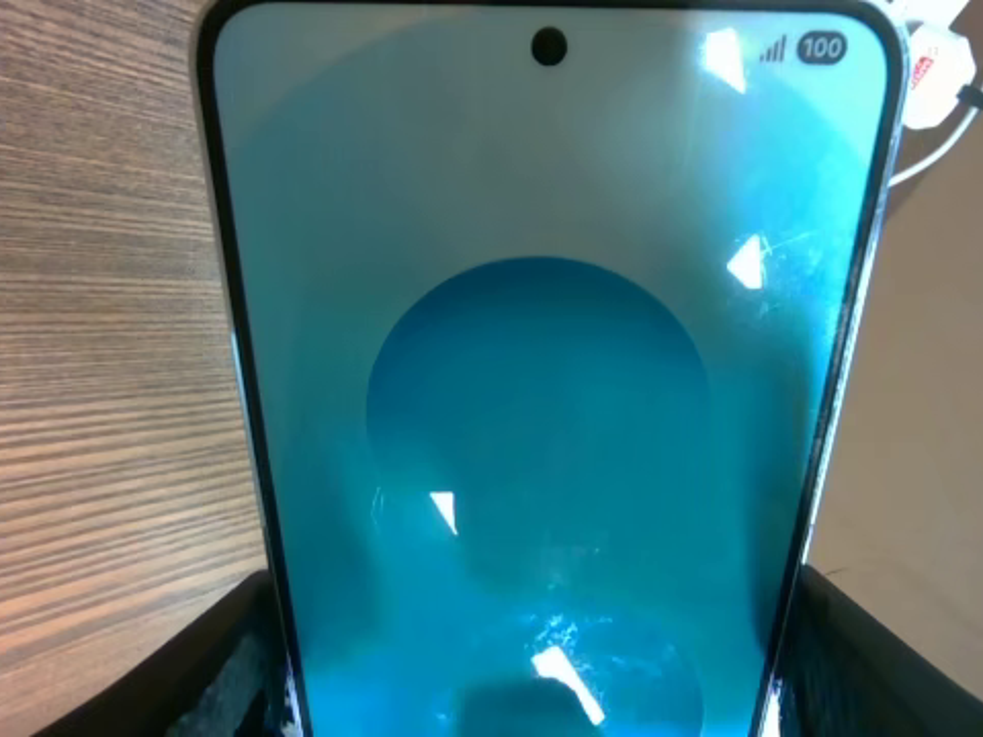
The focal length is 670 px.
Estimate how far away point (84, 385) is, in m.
0.20
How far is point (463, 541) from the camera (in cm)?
8.4
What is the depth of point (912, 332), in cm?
76.7
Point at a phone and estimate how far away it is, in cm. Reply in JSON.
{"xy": [545, 191], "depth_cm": 7.1}
